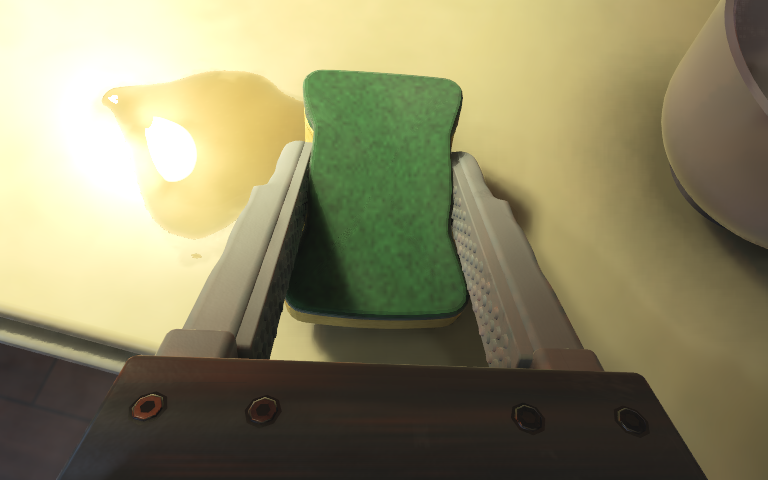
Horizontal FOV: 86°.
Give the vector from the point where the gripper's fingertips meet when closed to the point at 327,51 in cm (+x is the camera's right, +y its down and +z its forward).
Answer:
(-2.8, -7.0, 5.4)

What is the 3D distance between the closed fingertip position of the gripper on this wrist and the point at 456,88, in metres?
0.04

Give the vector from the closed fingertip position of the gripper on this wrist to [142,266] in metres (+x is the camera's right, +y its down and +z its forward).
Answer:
(-0.098, 0.041, 0.005)

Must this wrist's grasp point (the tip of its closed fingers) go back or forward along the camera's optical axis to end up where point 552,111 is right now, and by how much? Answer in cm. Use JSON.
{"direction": "forward", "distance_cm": 5.1}

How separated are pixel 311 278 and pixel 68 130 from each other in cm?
15.0

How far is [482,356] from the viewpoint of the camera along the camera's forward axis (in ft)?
0.55

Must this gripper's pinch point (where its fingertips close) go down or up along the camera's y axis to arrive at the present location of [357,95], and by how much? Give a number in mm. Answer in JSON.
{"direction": "up", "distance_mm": 26}

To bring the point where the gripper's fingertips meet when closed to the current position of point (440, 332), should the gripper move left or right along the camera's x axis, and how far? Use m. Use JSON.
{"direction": "right", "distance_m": 0.025}

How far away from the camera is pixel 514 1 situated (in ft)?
0.80

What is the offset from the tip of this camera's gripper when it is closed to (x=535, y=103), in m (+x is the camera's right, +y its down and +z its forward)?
(0.081, -0.042, 0.052)

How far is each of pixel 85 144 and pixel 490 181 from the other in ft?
0.62

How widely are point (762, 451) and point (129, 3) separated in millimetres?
359

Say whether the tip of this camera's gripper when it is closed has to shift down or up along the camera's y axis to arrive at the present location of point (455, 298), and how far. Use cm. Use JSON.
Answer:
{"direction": "down", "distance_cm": 4.8}

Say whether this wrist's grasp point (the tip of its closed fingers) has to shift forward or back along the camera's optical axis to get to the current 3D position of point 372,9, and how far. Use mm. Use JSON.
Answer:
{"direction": "forward", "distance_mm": 67}

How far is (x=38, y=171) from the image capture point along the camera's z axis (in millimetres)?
182

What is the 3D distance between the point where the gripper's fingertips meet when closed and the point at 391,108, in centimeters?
2.2

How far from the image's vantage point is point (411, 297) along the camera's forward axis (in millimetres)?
133

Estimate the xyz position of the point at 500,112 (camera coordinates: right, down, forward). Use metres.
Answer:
(0.060, -0.066, 0.213)

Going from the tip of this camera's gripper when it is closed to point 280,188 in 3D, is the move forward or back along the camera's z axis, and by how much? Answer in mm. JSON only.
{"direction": "back", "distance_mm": 40}

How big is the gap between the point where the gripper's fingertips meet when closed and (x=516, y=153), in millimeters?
79
